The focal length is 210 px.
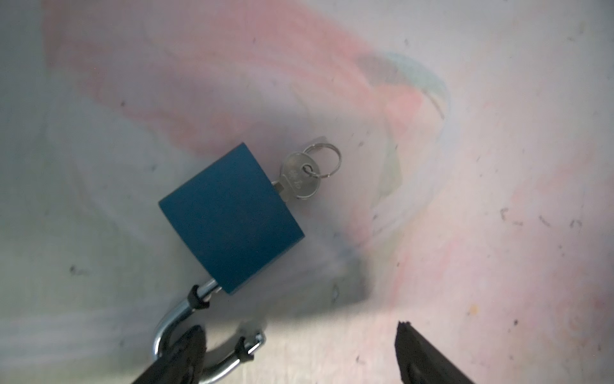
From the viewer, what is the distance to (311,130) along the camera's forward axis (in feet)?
0.34

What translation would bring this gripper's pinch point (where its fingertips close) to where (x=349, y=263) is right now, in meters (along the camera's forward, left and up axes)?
(0.016, -0.026, 0.025)

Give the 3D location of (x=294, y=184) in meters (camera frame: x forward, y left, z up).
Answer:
(0.103, 0.002, 0.011)

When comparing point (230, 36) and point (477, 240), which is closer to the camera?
point (230, 36)

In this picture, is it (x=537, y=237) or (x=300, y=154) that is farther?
(x=537, y=237)

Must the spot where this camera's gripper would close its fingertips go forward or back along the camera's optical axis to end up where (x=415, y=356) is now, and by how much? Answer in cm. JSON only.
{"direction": "back", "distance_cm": 1.9}

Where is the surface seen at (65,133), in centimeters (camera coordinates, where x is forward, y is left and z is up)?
(8.6, 9.3, 2.9)

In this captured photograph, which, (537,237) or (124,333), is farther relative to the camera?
(537,237)

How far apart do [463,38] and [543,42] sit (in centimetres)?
5.2

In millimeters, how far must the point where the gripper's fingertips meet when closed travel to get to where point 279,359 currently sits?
23

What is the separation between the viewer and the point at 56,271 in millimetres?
88

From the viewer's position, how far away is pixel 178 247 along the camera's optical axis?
9.5 cm

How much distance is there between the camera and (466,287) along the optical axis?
0.404ft

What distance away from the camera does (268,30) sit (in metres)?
0.10

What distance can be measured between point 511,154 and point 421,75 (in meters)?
0.07

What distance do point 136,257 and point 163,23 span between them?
0.305 feet

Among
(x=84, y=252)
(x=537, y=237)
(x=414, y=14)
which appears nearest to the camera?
(x=84, y=252)

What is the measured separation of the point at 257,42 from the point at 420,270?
0.13m

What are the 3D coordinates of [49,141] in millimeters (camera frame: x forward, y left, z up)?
(86, 99, 26)

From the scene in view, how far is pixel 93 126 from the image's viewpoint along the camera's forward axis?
0.09 metres

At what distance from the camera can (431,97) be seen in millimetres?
113

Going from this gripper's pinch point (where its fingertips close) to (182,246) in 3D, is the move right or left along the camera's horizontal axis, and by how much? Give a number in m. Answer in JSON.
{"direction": "left", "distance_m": 0.051}

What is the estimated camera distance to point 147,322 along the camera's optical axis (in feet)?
0.31

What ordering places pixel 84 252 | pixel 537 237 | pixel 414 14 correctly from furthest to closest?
pixel 537 237 → pixel 414 14 → pixel 84 252

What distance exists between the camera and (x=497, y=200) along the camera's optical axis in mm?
124

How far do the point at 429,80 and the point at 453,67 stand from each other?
0.64 inches

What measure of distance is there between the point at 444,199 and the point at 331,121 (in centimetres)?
7.4
